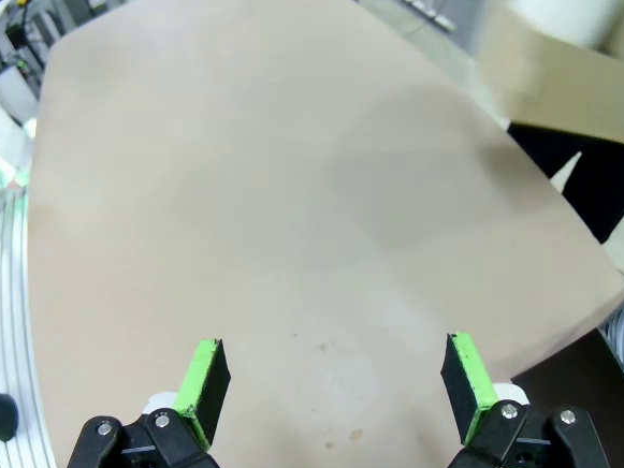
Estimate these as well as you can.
I'd like the distance from the camera to point (386, 91). Use cm. Digits only.
=> 48.1
Depth comparison between point (51, 277) and point (67, 419): which is farther?
=> point (51, 277)
camera to point (292, 39) distance pls
Use cm. Digits only.
=> 56.9
